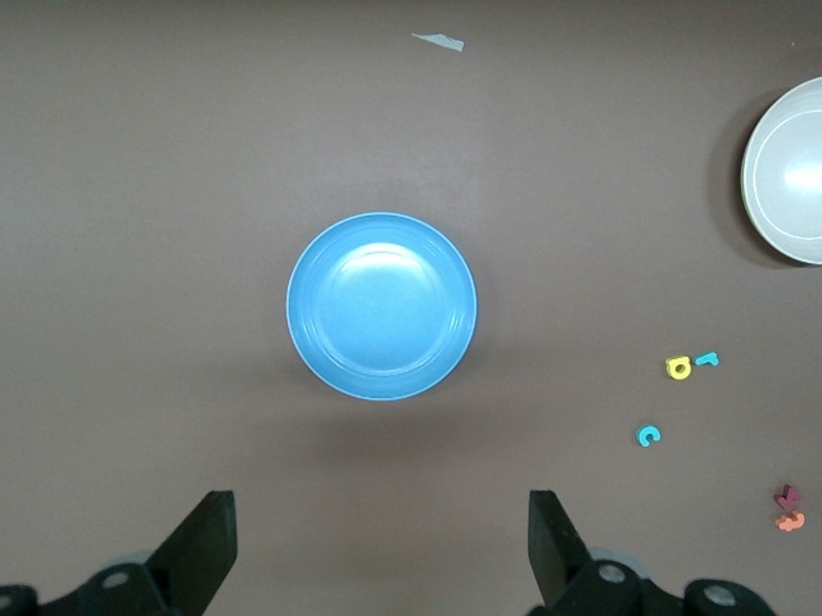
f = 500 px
What's the minimum gripper opening that fits around the blue plate in meters? Tell me briefly.

About 0.198 meters.

